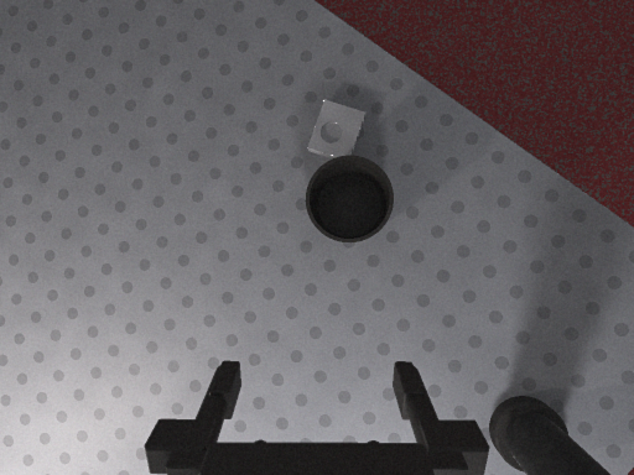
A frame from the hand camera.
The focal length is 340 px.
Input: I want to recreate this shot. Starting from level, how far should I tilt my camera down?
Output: around 84 deg
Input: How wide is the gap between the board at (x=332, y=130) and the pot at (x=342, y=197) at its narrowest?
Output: around 0.8 cm
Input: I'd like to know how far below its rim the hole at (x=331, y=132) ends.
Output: around 0.5 cm
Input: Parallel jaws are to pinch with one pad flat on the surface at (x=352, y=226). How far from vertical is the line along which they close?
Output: around 0 deg
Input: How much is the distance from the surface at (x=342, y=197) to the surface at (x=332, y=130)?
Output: around 9.4 cm
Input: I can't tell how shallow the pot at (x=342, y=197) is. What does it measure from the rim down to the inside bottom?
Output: around 6.3 cm
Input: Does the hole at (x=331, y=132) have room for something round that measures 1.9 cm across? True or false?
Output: true
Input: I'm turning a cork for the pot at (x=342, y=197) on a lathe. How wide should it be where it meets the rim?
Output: around 9.8 cm
